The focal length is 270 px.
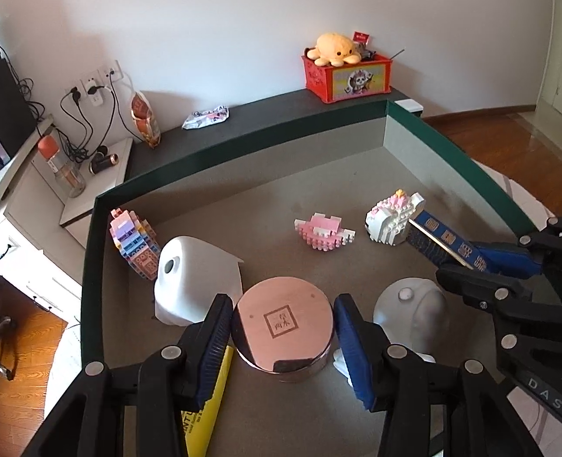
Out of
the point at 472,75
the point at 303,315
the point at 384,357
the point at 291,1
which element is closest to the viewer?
the point at 384,357

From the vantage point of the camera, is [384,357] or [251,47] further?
[251,47]

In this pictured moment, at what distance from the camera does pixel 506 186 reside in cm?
20.8

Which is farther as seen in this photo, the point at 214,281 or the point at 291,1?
the point at 291,1

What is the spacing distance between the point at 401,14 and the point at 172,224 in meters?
1.437

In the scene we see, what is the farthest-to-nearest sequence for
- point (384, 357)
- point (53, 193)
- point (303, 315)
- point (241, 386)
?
point (53, 193)
point (241, 386)
point (303, 315)
point (384, 357)

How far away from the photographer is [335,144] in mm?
240

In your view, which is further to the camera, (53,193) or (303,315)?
(53,193)

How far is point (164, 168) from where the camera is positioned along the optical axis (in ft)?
0.644

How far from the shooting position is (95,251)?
159 millimetres

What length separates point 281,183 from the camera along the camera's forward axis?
0.242 metres

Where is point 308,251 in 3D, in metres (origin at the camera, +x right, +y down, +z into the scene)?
(0.020, 0.016, 0.193)

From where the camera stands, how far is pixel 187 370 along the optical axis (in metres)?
0.070

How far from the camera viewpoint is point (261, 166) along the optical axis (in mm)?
230

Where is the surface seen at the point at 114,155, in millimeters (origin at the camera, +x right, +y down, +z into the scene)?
(-621, -274, 840)

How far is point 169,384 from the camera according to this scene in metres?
0.061

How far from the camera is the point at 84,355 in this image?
0.349ft

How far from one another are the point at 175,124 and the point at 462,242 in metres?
1.167

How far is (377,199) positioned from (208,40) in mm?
1003

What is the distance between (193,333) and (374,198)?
0.594 feet

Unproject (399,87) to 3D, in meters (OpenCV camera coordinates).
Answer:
(0.660, -0.787, 1.246)

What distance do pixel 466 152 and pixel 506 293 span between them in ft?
5.551

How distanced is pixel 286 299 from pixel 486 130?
7.175 ft
